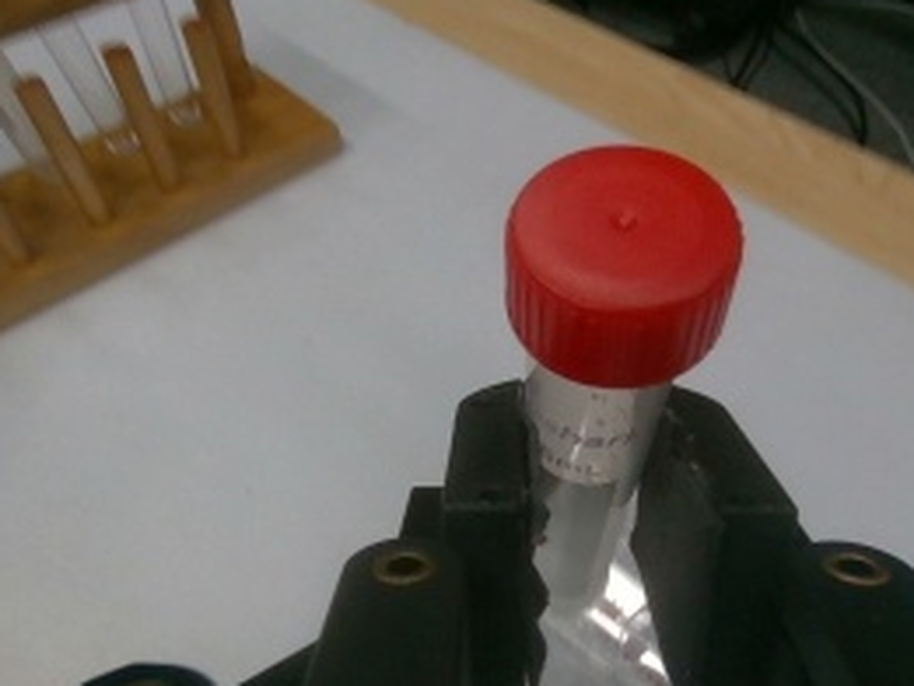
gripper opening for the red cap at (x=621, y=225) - 1.7 centimeters
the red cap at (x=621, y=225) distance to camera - 5.7 centimeters
